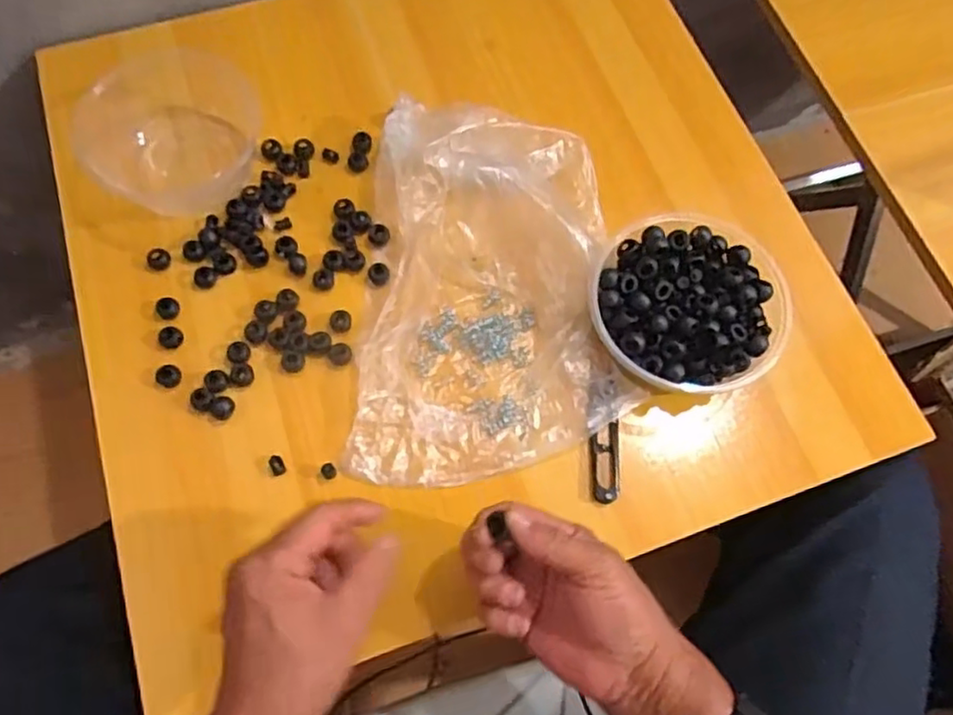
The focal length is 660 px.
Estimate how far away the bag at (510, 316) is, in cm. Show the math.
Edges: (474, 106), (474, 482)
Real size ≈ 28.7 cm
Size in pixels = 482 - 106 = 376 px
Distance = focal length * real size / size in pixels = 660 * 28.7 / 376 = 50.4 cm
